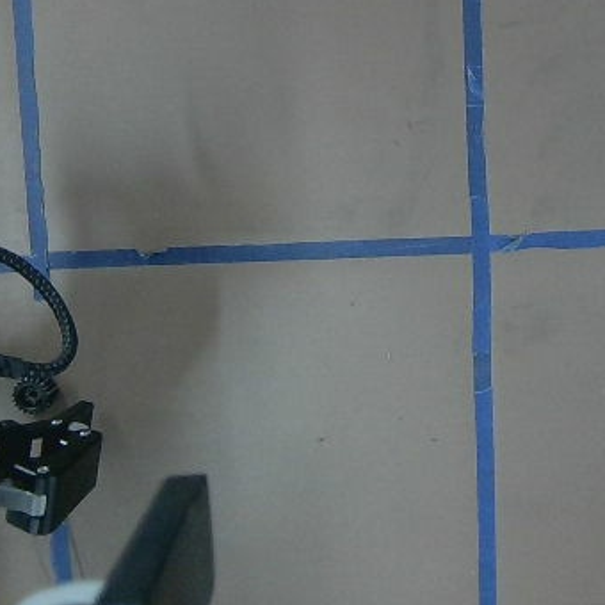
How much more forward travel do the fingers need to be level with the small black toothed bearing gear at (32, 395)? 11.6 inches
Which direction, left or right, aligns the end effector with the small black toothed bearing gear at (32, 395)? left
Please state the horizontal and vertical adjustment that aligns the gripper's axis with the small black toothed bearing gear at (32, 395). left by 8.5 inches and down by 3.5 inches
